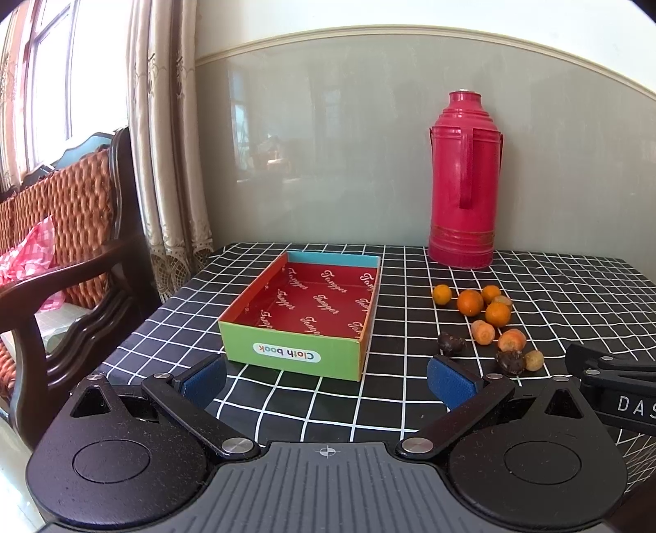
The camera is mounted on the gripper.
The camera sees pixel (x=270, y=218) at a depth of 76.9 centimetres.
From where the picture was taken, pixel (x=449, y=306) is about 44.6 centimetres away.
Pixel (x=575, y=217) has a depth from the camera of 58.8 centimetres.
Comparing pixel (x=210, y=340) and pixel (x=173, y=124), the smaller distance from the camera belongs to pixel (x=210, y=340).
